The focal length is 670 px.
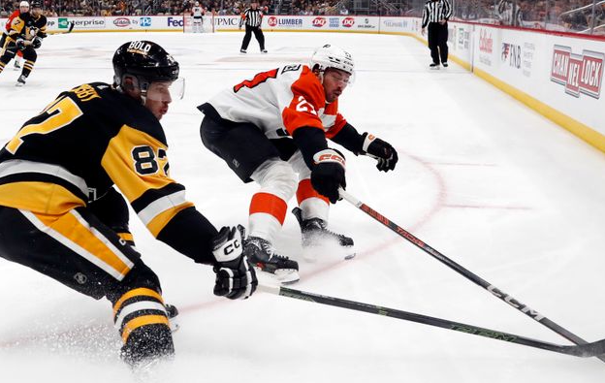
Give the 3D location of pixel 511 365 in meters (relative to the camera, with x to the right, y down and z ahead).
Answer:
(0.61, 0.51, 1.93)

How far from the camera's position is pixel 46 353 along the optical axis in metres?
2.05

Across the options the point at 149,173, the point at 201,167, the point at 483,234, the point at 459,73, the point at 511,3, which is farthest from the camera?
the point at 459,73

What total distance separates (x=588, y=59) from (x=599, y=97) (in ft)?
1.52

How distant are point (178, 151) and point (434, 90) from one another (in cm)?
440

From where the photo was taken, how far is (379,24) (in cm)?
2307

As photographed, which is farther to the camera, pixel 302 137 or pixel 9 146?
pixel 302 137

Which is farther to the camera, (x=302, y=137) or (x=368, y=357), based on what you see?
(x=302, y=137)

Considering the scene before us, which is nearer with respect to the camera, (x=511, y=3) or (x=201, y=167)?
(x=201, y=167)

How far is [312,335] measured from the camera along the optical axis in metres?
2.14

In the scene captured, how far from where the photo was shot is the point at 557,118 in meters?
6.05

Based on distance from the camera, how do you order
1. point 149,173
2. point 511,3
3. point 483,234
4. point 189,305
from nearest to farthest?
point 149,173, point 189,305, point 483,234, point 511,3

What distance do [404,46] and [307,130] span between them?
14.6 meters

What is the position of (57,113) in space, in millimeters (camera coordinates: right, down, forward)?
(-670, -213, 1851)

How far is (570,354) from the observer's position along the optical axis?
1.95 m

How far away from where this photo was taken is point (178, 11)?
81.2 feet

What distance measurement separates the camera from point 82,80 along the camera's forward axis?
945 cm

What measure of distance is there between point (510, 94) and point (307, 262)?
5887mm

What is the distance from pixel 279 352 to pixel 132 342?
0.49 m

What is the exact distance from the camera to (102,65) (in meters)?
11.7

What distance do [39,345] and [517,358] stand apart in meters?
1.46

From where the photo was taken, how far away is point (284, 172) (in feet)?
8.87

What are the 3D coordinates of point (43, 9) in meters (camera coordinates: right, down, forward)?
(-8.93, -6.28, 23.29)
